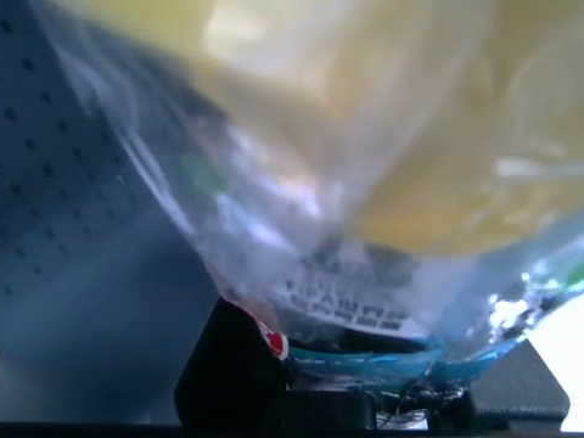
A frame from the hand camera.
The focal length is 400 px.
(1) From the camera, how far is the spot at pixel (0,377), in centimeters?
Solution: Around 29.8 centimeters.
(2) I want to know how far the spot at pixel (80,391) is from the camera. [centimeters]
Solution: The spot at pixel (80,391) sits about 29.3 centimeters away.
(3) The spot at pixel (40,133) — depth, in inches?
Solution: The depth is 11.3 inches.
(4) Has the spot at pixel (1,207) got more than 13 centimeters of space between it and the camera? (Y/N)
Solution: Y
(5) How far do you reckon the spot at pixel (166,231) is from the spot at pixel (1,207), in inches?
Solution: Roughly 5.0 inches.
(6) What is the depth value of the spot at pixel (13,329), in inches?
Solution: 12.6 inches from the camera.
